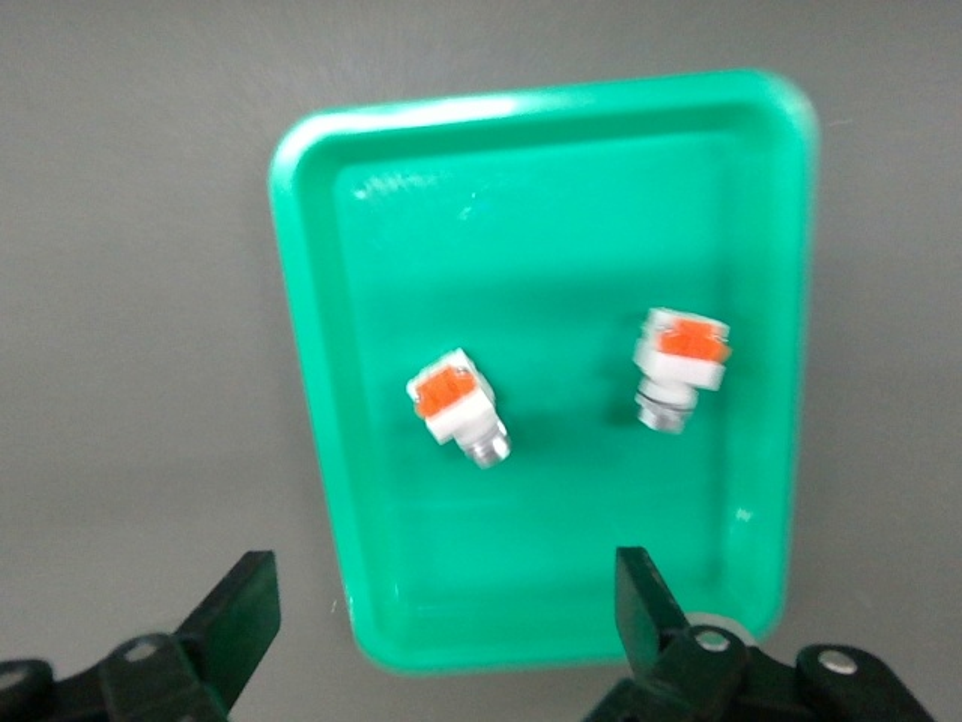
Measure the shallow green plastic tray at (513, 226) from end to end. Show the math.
Physical span ≈ 32.7 cm
Edges: (536, 91), (588, 660)
Span in the image = √((588 − 536)² + (660 − 91)²) = 571 px
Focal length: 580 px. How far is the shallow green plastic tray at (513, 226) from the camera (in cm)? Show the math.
Distance = focal length × physical span ÷ span in the image = 580 × 32.7 ÷ 571 = 33.2 cm
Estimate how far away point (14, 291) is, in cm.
32.6
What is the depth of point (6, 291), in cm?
32.6
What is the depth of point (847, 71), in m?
0.292
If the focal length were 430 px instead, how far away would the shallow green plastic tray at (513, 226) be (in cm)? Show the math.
Distance = focal length × physical span ÷ span in the image = 430 × 32.7 ÷ 571 = 24.6 cm
